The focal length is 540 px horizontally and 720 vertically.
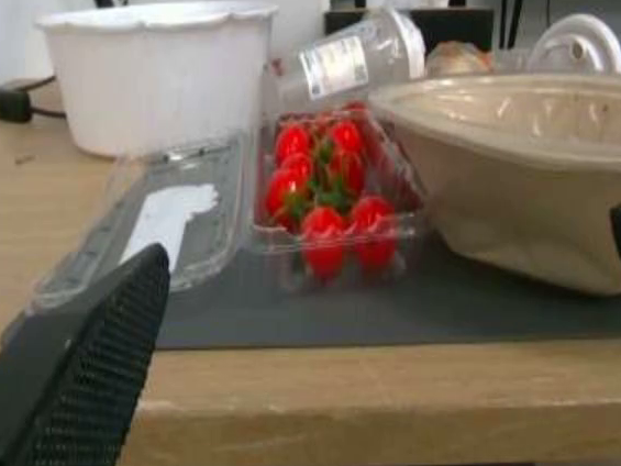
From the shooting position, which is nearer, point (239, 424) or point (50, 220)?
point (239, 424)

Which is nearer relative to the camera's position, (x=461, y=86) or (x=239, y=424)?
(x=239, y=424)

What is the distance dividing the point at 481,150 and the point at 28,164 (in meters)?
0.402

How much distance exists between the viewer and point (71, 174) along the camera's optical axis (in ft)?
1.457

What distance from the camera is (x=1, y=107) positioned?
0.606 m

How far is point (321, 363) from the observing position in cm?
22.2

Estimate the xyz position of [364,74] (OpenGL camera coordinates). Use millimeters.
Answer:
(51, 108, -482)

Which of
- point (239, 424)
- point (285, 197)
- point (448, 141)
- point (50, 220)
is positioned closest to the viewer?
point (239, 424)

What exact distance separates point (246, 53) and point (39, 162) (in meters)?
0.194

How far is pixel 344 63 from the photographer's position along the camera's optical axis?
1.567 ft

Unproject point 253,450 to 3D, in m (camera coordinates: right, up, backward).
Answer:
(-0.021, -0.061, -0.205)

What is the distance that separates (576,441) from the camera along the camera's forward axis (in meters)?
0.198

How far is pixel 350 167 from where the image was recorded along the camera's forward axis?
336 millimetres

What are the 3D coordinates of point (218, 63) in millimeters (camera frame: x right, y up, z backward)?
(-76, 107, -451)

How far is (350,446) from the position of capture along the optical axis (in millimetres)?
204

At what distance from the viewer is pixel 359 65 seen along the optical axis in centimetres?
48.1

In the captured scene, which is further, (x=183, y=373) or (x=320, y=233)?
(x=320, y=233)

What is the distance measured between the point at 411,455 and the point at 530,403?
4.7cm

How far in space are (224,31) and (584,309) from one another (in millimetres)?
320

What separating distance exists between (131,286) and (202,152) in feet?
1.152

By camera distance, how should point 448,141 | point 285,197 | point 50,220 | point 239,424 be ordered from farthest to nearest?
point 50,220 → point 285,197 → point 448,141 → point 239,424

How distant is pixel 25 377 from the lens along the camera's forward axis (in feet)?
0.257
